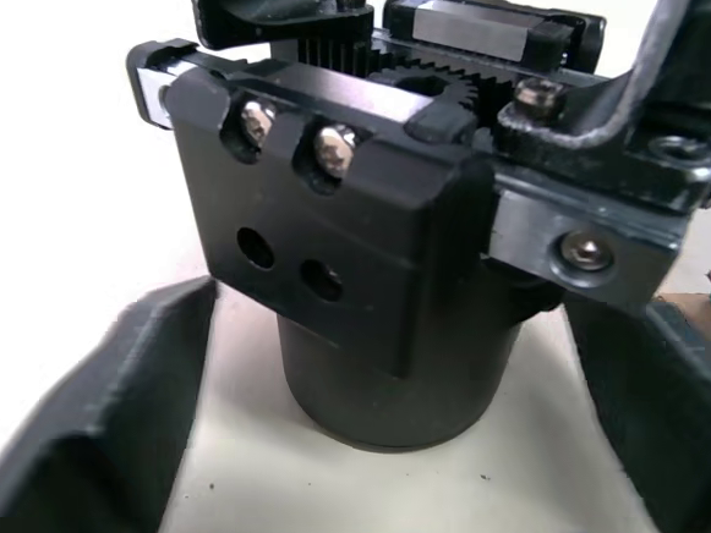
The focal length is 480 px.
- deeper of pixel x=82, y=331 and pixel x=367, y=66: pixel x=82, y=331
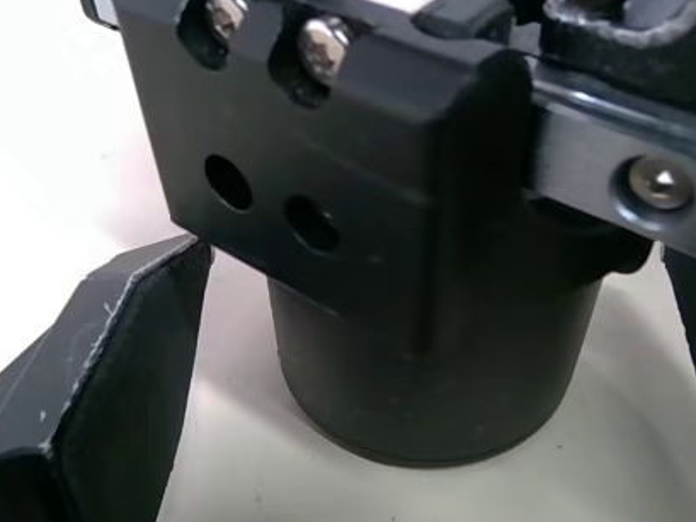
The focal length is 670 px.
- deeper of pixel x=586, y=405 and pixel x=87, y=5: pixel x=586, y=405
